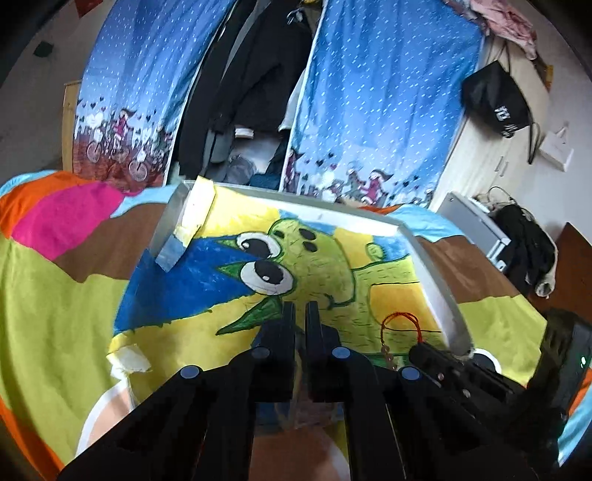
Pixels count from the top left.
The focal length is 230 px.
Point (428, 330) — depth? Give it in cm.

About 24.7 cm

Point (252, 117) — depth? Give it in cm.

About 75.0 cm

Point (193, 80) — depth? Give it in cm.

About 56.6 cm

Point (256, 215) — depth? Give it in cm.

About 27.9 cm

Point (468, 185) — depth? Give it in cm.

About 87.2 cm

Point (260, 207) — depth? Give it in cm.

About 28.4 cm

